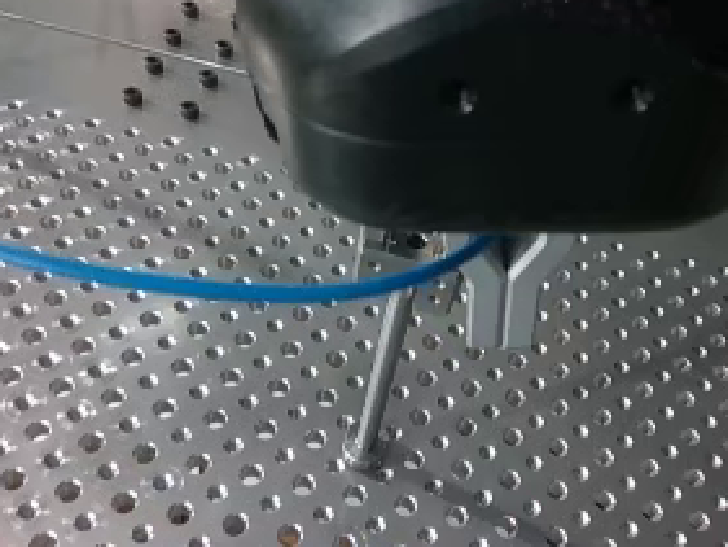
**The spot at pixel x=195, y=37 vs the spot at pixel x=16, y=473: is the first one nearer the camera?**
no

**As seen in the photo, which lies farther from the camera: the spot at pixel x=148, y=504 or the spot at pixel x=366, y=265? Answer in a sentence.**
Between the spot at pixel x=366, y=265 and the spot at pixel x=148, y=504, the one that lies farther from the camera is the spot at pixel x=366, y=265.

**From the spot at pixel x=366, y=265, how far is the spot at pixel x=224, y=390? Answer in a sentence.**
The 3D distance between the spot at pixel x=366, y=265 and the spot at pixel x=224, y=390 comes to 4 inches.

**Are the camera and the spot at pixel x=314, y=486 less than 6 inches apart?**
no

